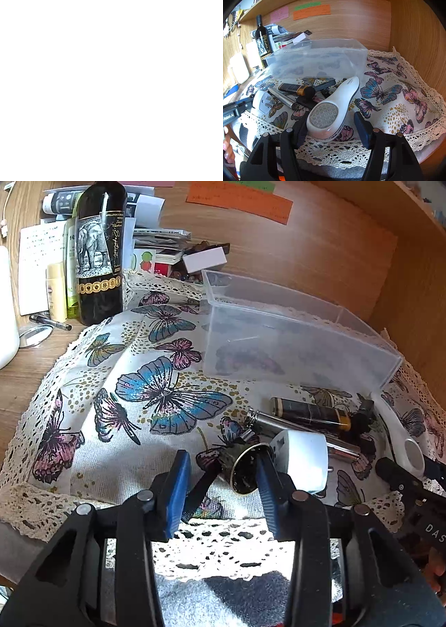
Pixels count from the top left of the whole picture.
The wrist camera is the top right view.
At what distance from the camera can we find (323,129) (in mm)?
77

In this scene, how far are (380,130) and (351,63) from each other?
142mm

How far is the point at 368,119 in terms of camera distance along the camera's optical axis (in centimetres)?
11.4

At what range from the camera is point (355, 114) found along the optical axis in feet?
0.339

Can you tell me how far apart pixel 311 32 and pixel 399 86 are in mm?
448

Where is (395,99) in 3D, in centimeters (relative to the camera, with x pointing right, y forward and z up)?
(10.5, 11.5, -1.1)

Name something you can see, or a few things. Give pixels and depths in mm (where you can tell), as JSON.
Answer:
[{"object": "white lint shaver", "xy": [332, 109], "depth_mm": 97}, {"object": "clear bin", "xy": [320, 62]}]

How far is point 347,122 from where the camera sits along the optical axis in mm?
115

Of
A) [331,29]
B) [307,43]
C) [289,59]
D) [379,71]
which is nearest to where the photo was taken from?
[289,59]

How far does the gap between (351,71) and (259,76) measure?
332 mm

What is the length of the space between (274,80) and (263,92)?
10.2 cm

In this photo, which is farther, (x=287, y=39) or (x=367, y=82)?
(x=287, y=39)

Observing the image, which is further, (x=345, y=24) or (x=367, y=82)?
(x=345, y=24)

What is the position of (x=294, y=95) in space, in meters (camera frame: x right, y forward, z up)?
(-0.075, 0.159, -0.007)

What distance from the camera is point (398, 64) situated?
260mm

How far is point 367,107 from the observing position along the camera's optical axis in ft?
0.435

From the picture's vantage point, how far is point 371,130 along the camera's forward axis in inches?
2.70

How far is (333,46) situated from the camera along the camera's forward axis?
293mm
